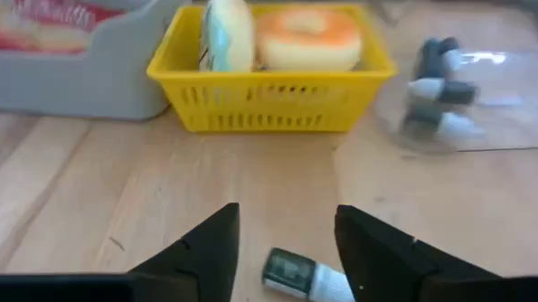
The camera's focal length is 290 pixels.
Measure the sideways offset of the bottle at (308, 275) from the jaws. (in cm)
right by 1.3 cm
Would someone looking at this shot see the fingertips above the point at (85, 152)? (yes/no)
no
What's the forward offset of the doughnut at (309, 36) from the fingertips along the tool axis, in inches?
4.7 in
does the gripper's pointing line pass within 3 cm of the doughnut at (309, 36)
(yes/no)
no
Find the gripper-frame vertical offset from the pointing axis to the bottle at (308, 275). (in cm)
down by 4.0 cm
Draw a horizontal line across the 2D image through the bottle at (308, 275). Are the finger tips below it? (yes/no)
no
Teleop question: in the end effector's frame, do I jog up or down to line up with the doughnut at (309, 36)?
up
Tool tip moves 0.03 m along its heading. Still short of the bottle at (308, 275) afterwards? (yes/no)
no
